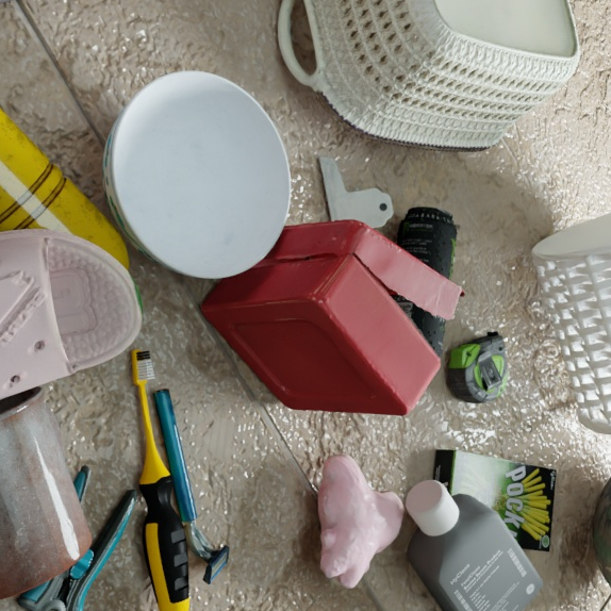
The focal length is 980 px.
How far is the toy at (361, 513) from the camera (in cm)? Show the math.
Edges: (349, 456), (349, 588)
True span ≈ 10.7 cm
Span in pixels = 588 - 456 = 132 px
Depth = focal length × true span / span in pixels = 980 × 10.7 / 132 = 79.4 cm
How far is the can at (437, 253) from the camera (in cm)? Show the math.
Edges: (447, 212), (431, 347)
True span ≈ 12.0 cm
Span in pixels = √((447 - 431)² + (347 - 212)²) = 136 px
Depth = focal length × true span / span in pixels = 980 × 12.0 / 136 = 86.5 cm
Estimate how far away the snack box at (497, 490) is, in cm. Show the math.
Edges: (432, 474), (554, 497)
True span ≈ 11.8 cm
Span in pixels = √((554 - 432)² + (497 - 474)²) = 124 px
Depth = focal length × true span / span in pixels = 980 × 11.8 / 124 = 93.3 cm
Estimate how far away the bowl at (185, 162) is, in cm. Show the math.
Edges: (198, 71), (198, 278)
True span ≈ 14.9 cm
Span in pixels = 278 - 71 = 207 px
Depth = focal length × true span / span in pixels = 980 × 14.9 / 207 = 70.5 cm
